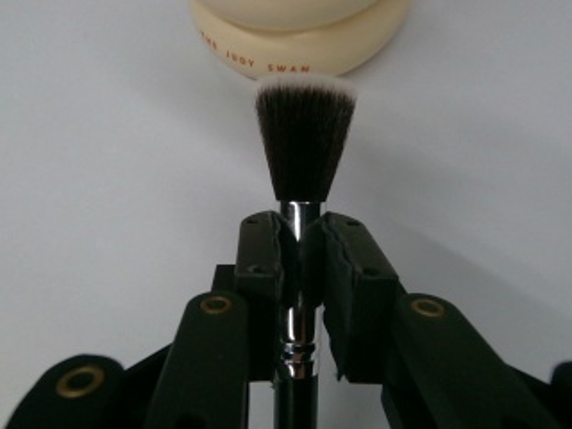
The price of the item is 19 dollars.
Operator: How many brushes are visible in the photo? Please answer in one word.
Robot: One
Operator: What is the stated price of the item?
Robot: The stated price of the item is 19 dollars.
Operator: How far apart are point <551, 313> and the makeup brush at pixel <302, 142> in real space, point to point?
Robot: 11.8 cm
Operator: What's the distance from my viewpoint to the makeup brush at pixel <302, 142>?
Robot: 7.6 cm
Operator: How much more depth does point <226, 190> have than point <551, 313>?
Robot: 2.8 cm
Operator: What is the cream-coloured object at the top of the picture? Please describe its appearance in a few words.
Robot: A rounded object with red lettering
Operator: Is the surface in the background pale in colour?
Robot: Yes, the surface in the background is pale.
